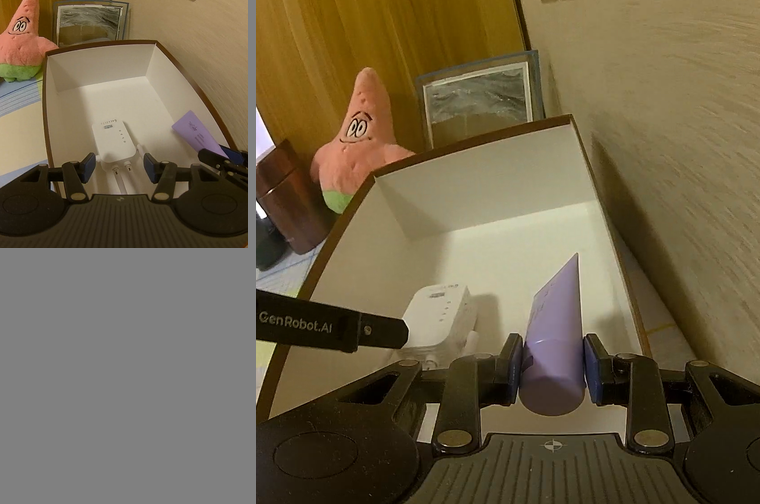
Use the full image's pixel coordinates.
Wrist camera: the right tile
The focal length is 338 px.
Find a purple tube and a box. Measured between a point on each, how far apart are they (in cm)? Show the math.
Purple tube: at (555, 324), depth ≈ 13.0 cm
Box: at (472, 148), depth ≈ 34.8 cm
Difference across the image ≈ 17.3 cm
Depth difference = 34.8 − 13.0 = 21.8 cm
Straight-line distance = √(difference across the image² + depth difference²) = √(17.3² + 21.8²) = 27.8 cm
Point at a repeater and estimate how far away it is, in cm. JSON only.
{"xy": [438, 318], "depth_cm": 27.0}
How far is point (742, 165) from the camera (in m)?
0.137
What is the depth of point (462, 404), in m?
0.068
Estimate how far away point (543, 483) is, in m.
0.046
